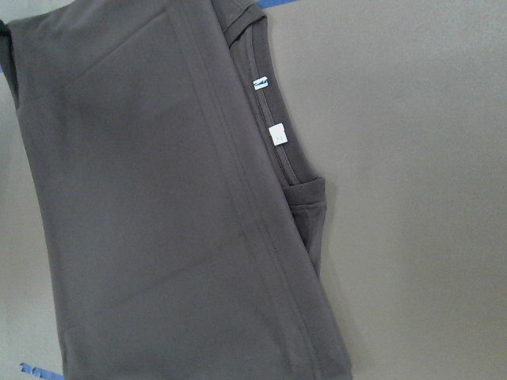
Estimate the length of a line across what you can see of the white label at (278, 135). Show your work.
Real size ≈ 1.7 cm
Edge pixels: (275, 125), (281, 143)
Size in the image = √((281 - 275)² + (143 - 125)²) = 19 px
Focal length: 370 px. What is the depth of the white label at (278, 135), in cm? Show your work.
Distance from the camera = focal length × real size / size in the image = 370 × 1.7 / 19 = 33.1 cm
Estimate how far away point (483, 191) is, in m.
0.257
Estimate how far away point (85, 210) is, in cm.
42.2
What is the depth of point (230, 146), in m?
0.344
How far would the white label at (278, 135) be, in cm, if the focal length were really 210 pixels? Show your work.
Distance from the camera = focal length × real size / size in the image = 210 × 1.7 / 19 = 18.8 cm
